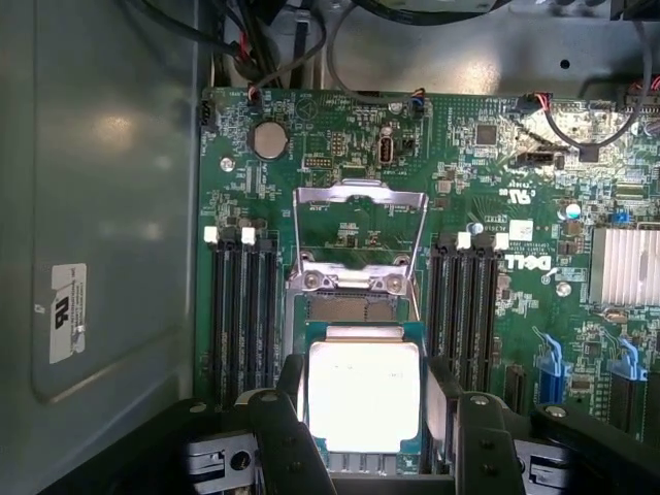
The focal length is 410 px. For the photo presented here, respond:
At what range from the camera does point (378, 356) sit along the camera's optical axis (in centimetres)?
13.9

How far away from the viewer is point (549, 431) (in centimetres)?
9.5

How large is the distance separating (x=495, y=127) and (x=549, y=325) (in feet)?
0.382

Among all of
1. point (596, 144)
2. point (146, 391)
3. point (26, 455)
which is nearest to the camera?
point (26, 455)

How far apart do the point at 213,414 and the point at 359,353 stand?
0.055m

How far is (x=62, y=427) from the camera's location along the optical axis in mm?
128

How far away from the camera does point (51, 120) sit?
116 mm

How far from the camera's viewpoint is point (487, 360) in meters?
0.229

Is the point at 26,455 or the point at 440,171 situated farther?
the point at 440,171

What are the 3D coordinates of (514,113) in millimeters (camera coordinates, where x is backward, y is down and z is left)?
(-225, -77, -103)

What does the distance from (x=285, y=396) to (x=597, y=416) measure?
217 millimetres

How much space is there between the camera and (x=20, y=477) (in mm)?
113

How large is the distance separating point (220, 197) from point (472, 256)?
0.145m

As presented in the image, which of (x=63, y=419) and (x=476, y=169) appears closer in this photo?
(x=63, y=419)

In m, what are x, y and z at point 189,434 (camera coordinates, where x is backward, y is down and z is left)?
(-0.093, 0.042, 0.032)

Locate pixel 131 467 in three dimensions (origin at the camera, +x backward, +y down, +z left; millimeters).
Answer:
(-78, 42, 38)

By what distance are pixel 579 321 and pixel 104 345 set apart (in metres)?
0.240

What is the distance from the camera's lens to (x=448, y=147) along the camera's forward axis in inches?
8.95

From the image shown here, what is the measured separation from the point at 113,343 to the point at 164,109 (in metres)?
0.108

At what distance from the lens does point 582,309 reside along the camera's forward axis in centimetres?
23.0

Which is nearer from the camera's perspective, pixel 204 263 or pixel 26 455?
pixel 26 455

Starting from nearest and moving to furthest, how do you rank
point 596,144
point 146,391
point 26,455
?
point 26,455
point 146,391
point 596,144

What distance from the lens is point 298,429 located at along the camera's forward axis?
0.089 m
